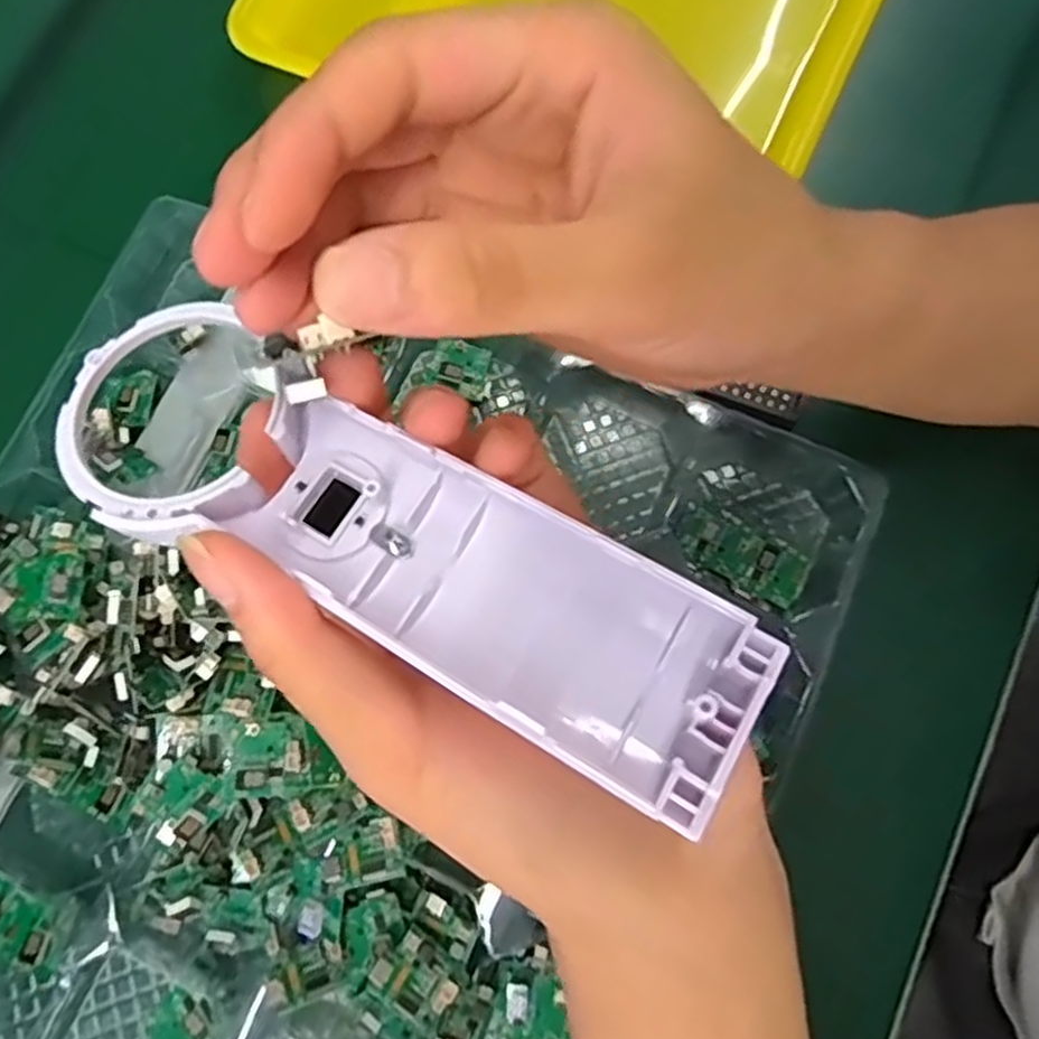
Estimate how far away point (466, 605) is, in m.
0.167
